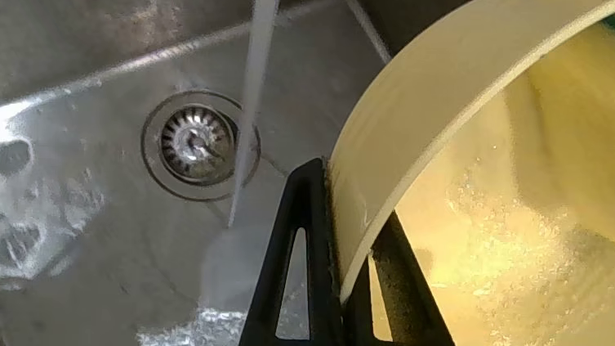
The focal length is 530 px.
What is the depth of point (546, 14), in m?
0.09
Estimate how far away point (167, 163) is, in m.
0.53
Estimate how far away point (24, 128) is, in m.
0.51
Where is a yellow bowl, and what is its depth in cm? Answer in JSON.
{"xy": [599, 328], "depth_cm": 16.3}
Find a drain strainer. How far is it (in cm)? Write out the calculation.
Position in the image: (189, 140)
Edge pixels: (182, 197), (196, 91)
Apparent size = sqrt((196 - 182)**2 + (197 - 91)**2) = 107 px
True size ~ 11.3 cm
Distance from the camera = focal length * true size / apparent size = 530 * 11.3 / 107 = 56.0 cm
